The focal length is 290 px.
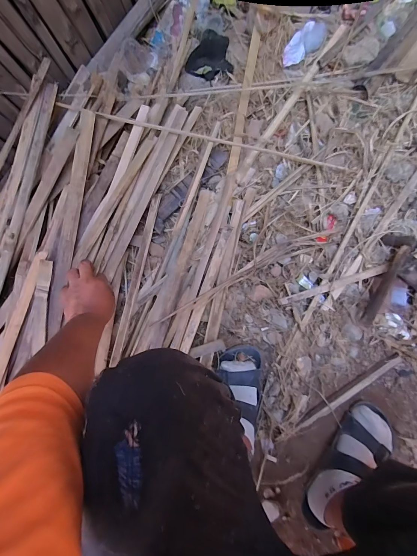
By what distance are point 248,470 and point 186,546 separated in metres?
0.10

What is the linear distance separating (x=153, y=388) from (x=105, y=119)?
0.59 meters

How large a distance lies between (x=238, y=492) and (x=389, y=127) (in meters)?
0.77

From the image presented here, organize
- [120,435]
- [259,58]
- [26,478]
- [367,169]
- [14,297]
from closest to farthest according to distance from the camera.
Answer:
[26,478], [120,435], [14,297], [367,169], [259,58]

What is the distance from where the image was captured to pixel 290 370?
0.62 meters

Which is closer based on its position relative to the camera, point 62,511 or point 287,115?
point 62,511

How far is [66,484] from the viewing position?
24.9 cm

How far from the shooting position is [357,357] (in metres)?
0.62

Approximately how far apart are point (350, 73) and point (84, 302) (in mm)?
789

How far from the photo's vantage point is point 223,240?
614 millimetres

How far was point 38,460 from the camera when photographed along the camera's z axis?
241 mm

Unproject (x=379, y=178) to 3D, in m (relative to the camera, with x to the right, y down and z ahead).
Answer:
(0.384, -0.223, 0.643)

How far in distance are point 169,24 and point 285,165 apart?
0.51m

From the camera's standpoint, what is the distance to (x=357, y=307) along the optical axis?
0.62 meters

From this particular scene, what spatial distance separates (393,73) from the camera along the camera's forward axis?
658 mm

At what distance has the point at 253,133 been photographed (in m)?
0.69

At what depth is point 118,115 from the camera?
64.6 cm

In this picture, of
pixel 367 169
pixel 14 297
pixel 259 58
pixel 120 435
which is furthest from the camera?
pixel 259 58

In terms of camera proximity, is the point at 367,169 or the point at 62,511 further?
the point at 367,169

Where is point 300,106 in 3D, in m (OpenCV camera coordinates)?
(0.220, -0.410, 0.685)

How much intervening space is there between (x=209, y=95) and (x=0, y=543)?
32.72 inches

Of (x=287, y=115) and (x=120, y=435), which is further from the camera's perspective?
(x=287, y=115)

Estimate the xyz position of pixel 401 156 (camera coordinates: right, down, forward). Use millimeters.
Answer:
(432, -272, 642)
